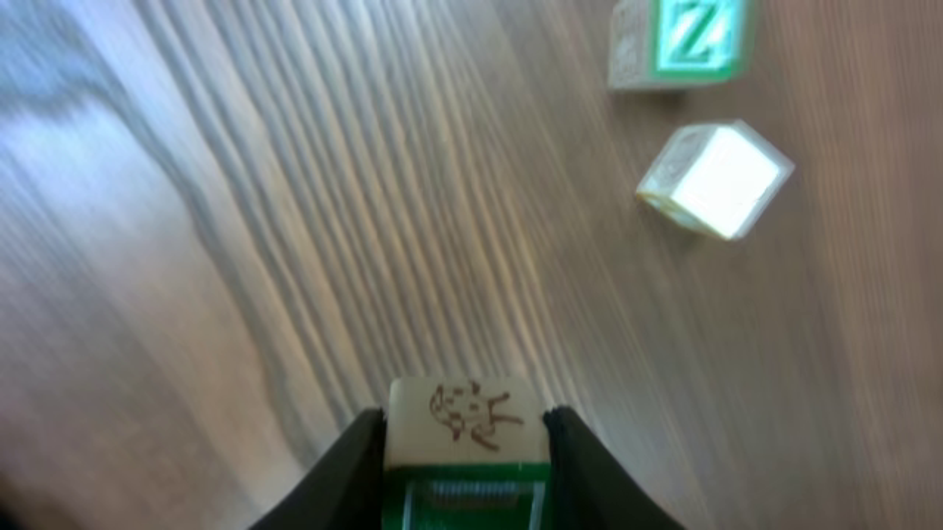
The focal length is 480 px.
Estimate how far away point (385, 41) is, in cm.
16.6
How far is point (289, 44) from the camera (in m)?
0.163
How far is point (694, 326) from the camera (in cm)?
21.1
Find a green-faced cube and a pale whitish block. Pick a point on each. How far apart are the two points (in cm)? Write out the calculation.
Green-faced cube: at (682, 39), depth ≈ 14.9 cm
Pale whitish block: at (718, 174), depth ≈ 16.2 cm
Difference in the image plane ≈ 4.4 cm
Depth difference = 16.2 - 14.9 = 1.3 cm
Straight-line distance = √(difference in the image plane² + depth difference²) = √(4.4² + 1.3²) = 4.6 cm
